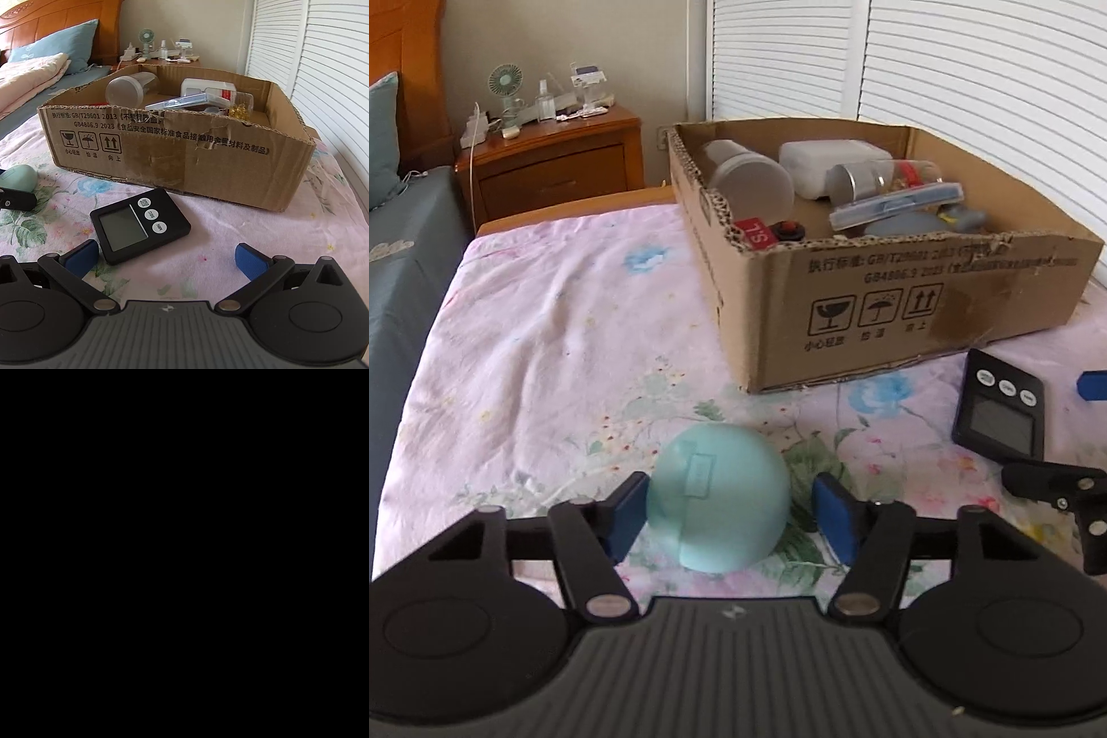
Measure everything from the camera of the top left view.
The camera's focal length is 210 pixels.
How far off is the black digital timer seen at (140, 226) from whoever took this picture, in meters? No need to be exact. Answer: 0.16m
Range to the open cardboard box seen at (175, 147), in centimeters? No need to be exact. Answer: 16cm
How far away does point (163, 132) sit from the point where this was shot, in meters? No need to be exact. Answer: 0.15m
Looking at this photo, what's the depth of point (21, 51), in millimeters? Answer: 860mm
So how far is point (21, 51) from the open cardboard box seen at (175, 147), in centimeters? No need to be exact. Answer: 152cm
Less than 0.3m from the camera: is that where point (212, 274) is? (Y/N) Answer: Y
